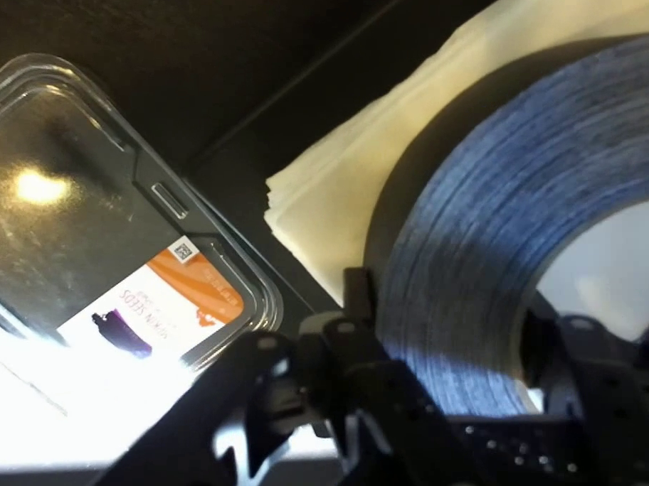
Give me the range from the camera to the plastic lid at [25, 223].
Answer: 25.8 cm.
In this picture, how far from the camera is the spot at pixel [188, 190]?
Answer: 25.3 cm.
